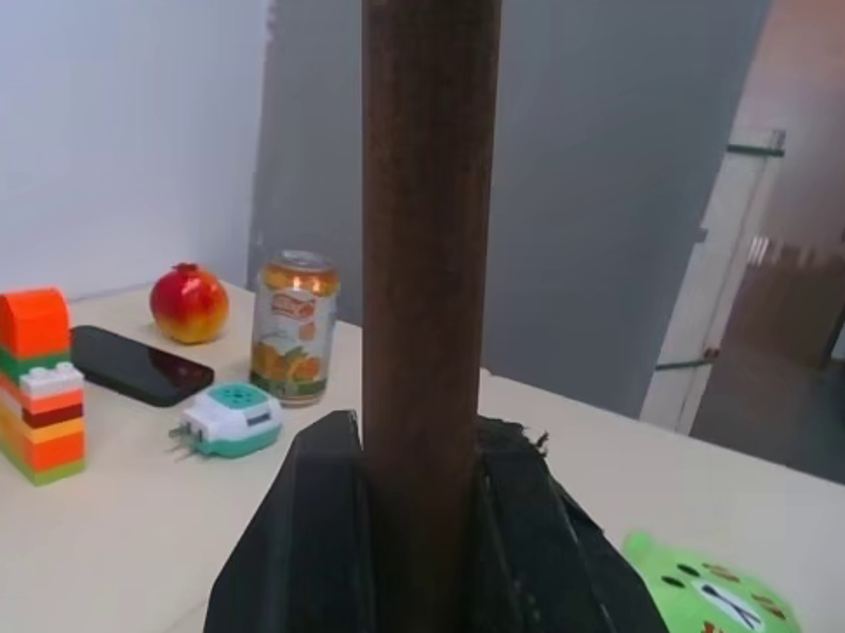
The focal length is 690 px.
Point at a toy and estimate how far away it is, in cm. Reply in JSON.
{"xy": [37, 419], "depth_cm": 38.6}
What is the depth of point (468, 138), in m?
0.065
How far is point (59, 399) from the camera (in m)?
0.393
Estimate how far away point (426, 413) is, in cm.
7.1
